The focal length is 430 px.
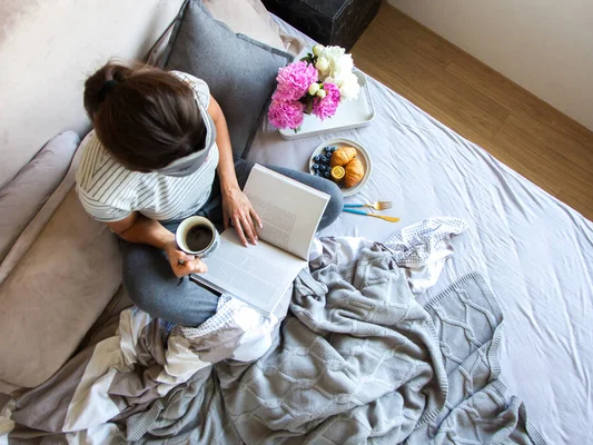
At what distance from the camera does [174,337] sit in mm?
1073

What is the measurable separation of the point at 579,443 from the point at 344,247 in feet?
2.59

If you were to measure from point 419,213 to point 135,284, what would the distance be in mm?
859

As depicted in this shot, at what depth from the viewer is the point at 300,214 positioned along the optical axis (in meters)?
1.16

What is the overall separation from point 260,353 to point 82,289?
0.47m

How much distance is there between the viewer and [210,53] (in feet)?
4.15

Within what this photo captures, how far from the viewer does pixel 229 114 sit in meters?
1.31

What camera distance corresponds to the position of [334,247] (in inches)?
50.7

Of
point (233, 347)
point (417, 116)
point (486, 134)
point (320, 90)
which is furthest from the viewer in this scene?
point (486, 134)

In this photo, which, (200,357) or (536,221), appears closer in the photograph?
(200,357)

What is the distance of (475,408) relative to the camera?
3.61ft

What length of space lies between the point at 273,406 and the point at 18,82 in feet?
3.23

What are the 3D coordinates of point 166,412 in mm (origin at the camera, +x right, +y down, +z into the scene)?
(-322, 471, 1071)

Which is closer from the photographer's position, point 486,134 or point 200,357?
point 200,357

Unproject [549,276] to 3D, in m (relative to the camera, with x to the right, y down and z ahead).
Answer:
(0.75, 0.16, 1.25)

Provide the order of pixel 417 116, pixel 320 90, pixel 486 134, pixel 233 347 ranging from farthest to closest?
pixel 486 134 → pixel 417 116 → pixel 320 90 → pixel 233 347

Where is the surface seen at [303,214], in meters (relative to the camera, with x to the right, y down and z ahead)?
(0.02, -0.02, 1.16)

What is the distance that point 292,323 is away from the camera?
1187mm

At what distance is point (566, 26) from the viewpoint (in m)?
1.65

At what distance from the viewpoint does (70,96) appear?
3.80 ft

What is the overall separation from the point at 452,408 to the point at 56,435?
0.99m

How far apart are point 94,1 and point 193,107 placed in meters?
0.58

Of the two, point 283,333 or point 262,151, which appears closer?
point 283,333
